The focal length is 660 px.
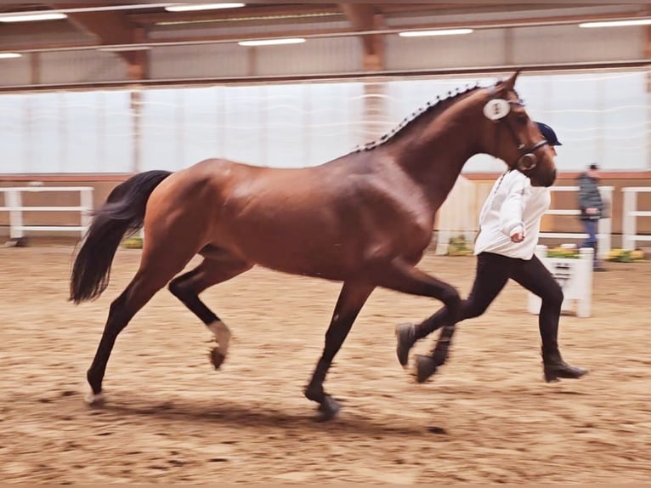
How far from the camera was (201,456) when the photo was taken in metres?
2.67

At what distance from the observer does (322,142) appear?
1019cm

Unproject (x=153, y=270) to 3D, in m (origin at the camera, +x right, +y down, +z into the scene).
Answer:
(-0.85, 0.13, 3.28)

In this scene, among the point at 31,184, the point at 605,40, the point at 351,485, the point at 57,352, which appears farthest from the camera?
the point at 31,184

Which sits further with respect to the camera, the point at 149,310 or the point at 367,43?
the point at 367,43

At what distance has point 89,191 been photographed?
38.3ft

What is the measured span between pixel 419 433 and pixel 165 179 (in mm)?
1792

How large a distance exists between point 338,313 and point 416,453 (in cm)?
74

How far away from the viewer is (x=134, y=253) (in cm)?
1009

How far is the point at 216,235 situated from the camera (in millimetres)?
3289

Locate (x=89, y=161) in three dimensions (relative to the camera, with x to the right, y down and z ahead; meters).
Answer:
(-4.05, -1.41, 11.37)

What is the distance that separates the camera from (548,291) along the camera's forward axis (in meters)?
3.70

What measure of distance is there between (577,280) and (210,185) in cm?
399

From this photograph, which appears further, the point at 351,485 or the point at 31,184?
the point at 31,184

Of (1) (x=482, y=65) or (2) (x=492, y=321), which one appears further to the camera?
(1) (x=482, y=65)

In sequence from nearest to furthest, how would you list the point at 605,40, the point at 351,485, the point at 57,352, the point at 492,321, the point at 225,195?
the point at 351,485, the point at 225,195, the point at 57,352, the point at 492,321, the point at 605,40

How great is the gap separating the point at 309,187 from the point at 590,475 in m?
1.69

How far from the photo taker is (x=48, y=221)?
13.2 m

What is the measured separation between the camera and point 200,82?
29.5 feet

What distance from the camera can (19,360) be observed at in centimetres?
434

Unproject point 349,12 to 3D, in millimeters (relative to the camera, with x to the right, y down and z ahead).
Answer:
(189, -1809, 5164)

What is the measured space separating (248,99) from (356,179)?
7652 millimetres

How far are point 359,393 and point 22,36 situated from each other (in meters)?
6.81
